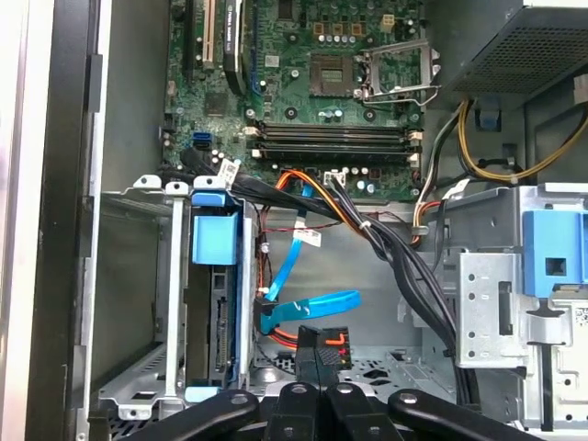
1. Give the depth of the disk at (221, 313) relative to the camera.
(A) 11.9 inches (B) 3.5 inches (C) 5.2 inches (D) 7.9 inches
D
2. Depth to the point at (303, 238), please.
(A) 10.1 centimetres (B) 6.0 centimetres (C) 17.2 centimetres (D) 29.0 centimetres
D
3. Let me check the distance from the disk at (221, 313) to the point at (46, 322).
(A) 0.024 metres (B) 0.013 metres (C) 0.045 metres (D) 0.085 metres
D
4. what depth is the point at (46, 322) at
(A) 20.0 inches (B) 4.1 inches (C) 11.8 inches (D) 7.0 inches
D
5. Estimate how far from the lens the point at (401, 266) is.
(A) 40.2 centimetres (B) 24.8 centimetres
B
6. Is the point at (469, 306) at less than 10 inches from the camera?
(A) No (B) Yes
B
